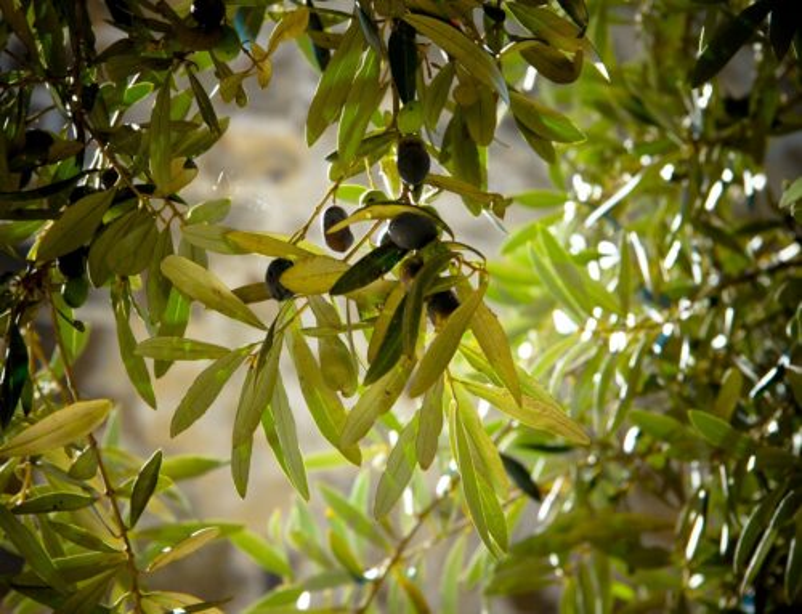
Query: Tell me how far into the scene the yellowing leaf at pixel (531, 412) sits, measured from the camera. (Unit: cm) Leave out the unit.
Result: 62.0
Query: Need depth of the green leaf at pixel (478, 476) from the camera. (Unit: cm) Leave out the unit.
Result: 63.8
Query: what is distance between the green leaf at pixel (478, 476) and the ripe olive at pixel (413, 231)
(Unit: cm) Leave out the unit.
Result: 11.2
